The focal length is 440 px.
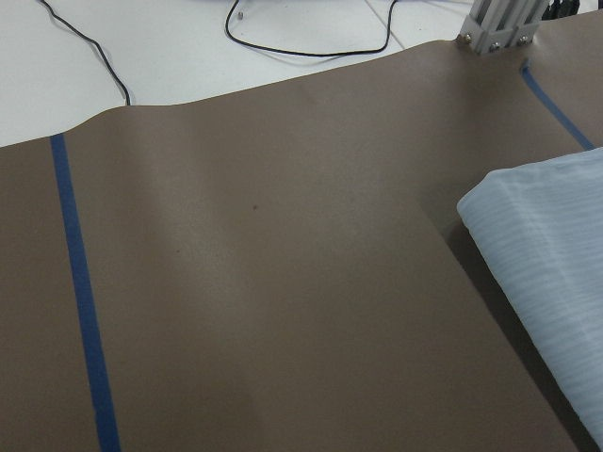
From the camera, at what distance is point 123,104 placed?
1.650 feet

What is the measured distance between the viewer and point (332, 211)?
314 millimetres

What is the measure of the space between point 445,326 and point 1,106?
1.695 ft

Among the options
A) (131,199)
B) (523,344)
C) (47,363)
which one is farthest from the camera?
(131,199)

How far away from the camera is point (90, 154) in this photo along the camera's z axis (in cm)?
32.7

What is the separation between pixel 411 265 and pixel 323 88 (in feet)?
0.58

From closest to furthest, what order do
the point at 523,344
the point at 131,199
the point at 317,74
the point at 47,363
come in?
the point at 47,363, the point at 523,344, the point at 131,199, the point at 317,74

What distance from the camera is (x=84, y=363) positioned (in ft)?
0.82

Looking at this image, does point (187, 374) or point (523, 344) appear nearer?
point (187, 374)

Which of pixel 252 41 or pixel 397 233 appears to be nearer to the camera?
pixel 397 233

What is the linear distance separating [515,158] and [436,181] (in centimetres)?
7.4

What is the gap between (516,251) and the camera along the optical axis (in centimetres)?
28.0

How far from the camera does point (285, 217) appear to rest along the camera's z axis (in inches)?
12.15

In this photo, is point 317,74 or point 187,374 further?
point 317,74

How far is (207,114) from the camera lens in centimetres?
35.5

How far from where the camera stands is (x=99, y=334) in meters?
0.26

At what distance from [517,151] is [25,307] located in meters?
0.37

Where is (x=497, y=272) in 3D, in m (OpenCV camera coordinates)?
(0.127, 0.029, 0.284)

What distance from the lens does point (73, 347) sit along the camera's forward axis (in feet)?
0.83

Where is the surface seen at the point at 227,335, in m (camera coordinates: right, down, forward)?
(-0.045, 0.064, 0.263)

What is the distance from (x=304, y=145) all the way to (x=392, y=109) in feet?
0.28

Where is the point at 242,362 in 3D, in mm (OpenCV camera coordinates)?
(-35, 78, 256)

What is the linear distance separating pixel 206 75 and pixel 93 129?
0.750ft
